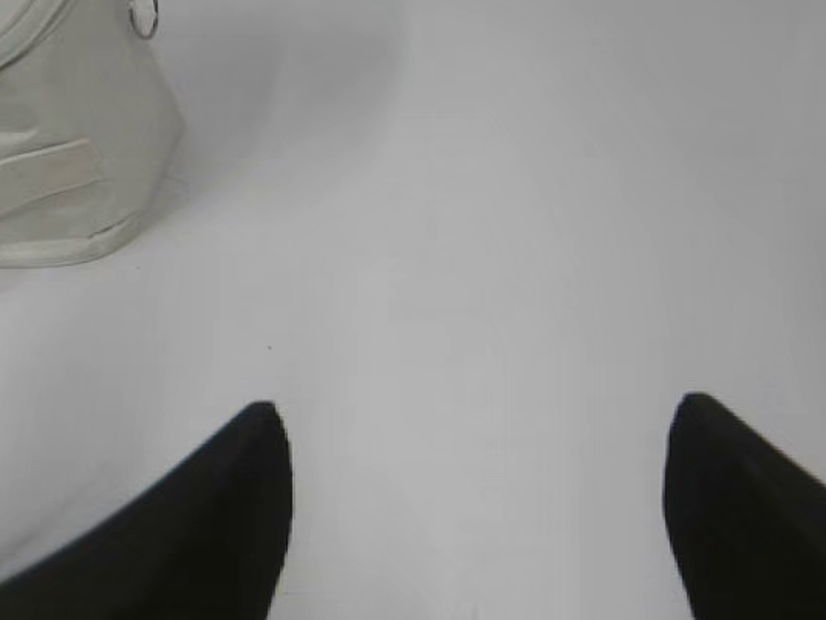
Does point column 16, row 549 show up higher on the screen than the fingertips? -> no
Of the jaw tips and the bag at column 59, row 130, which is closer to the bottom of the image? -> the jaw tips
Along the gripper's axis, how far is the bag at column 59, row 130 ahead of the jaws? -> 10.6 in
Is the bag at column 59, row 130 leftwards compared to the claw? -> yes
